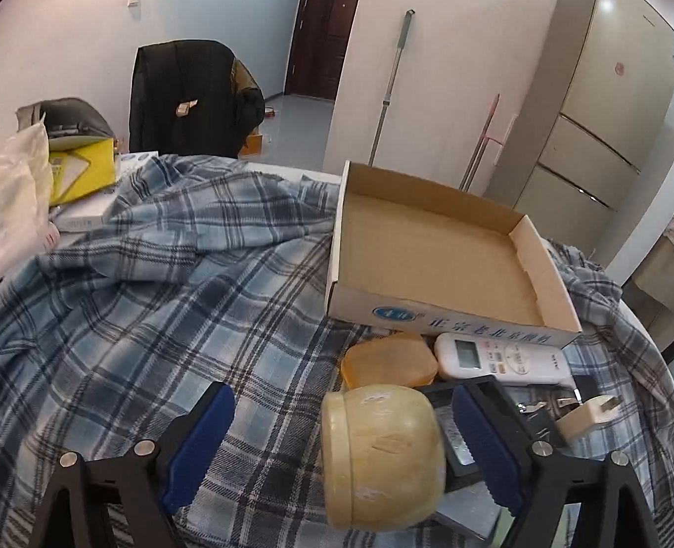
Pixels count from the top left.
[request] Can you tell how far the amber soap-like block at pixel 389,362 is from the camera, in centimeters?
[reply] 18.4 centimeters
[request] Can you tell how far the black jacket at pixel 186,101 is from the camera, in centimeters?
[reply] 105.9 centimeters
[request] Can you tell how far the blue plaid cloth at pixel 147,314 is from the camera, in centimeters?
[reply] 19.4 centimeters
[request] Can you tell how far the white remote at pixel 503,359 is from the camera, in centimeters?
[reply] 20.5 centimeters
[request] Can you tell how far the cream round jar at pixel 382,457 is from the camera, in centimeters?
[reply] 9.5 centimeters
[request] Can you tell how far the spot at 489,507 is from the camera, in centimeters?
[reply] 11.9 centimeters
